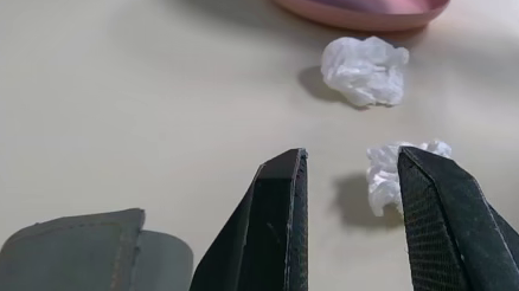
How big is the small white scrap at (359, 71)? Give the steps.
Real size: about 5.7 cm
Edges: (321, 71), (402, 71)
Size in the image = 402 - 321 = 81 px
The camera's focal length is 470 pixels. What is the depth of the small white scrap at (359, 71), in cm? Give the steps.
Distance from the camera = focal length * real size / size in the image = 470 * 5.7 / 81 = 33.1 cm
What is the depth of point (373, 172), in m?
0.232
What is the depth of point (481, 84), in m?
0.359
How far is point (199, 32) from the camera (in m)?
0.362
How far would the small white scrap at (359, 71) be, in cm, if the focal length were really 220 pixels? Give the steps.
Distance from the camera = focal length * real size / size in the image = 220 * 5.7 / 81 = 15.5 cm
